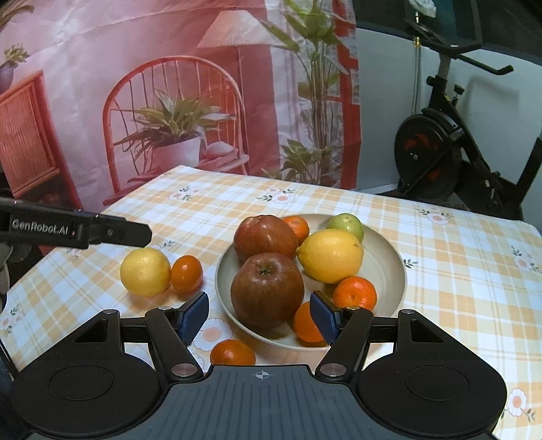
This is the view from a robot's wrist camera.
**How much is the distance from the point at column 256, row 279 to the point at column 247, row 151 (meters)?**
0.646 m.

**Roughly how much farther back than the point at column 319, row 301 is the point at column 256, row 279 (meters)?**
0.082 m.

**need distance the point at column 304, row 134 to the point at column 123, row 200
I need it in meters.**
0.619 m.

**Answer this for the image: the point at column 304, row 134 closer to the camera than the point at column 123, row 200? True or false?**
False.

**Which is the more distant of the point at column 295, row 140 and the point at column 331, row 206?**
The point at column 295, row 140.

